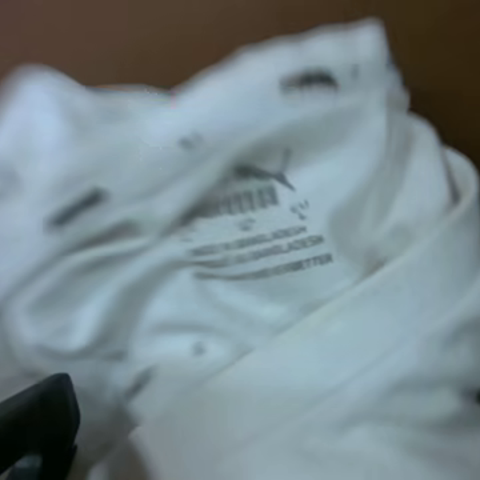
Prompt: Can you confirm the white cloth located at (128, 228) lies to the right of the end effector?
Response: No.

Prompt: How far does the arm still need to advance before the fingertips are even with the white cloth in centimetres?
Response: 2.2

Prompt: As seen by the hand camera, should the hand move up or down to line up on the white cloth?
Response: up

